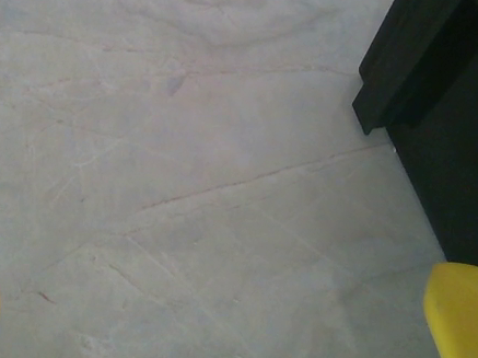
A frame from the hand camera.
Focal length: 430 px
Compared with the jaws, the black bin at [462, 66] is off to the right.
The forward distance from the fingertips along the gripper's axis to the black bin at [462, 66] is 4cm.
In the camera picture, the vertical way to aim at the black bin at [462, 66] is up.
